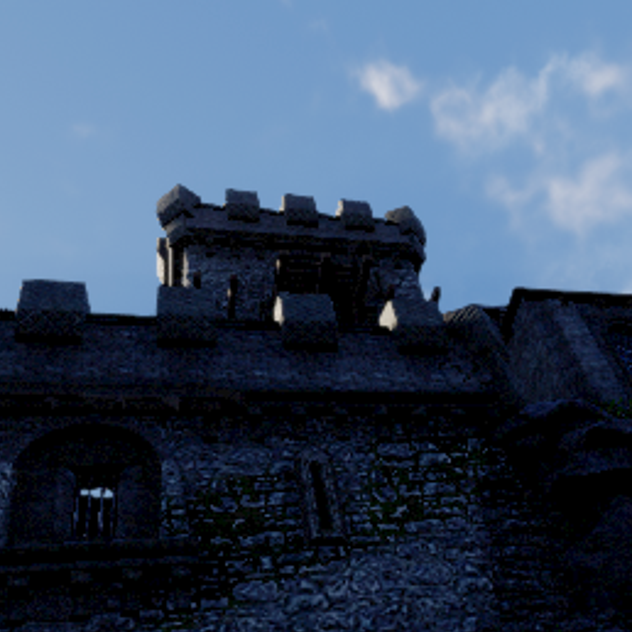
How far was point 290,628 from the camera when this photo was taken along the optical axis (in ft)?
47.0

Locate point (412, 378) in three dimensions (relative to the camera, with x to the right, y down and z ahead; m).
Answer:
(2.56, 1.69, 20.04)

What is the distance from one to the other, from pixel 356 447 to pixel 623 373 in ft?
29.1

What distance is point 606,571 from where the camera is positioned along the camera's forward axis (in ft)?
50.3

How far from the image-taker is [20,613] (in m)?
13.9

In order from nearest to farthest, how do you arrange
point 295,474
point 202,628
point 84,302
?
point 202,628 < point 295,474 < point 84,302

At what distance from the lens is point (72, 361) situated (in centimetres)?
1903

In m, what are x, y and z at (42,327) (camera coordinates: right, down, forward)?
(-6.03, 0.45, 19.34)

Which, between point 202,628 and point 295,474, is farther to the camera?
point 295,474

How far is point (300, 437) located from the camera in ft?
59.8

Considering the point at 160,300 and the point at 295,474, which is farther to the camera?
the point at 160,300

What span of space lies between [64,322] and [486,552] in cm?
1101

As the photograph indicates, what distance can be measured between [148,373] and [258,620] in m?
6.82

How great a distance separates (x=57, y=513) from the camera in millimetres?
16432

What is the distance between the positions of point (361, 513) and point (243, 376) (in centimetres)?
462

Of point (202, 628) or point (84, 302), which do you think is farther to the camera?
point (84, 302)

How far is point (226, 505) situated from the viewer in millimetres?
16552

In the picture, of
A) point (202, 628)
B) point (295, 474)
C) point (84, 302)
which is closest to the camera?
point (202, 628)

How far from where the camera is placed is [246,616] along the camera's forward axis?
14.5 metres

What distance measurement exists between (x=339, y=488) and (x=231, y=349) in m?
4.80

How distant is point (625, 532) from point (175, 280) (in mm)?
23991

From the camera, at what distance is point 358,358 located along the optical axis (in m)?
20.4

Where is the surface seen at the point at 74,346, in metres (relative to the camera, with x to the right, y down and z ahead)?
(-5.40, 0.89, 19.44)
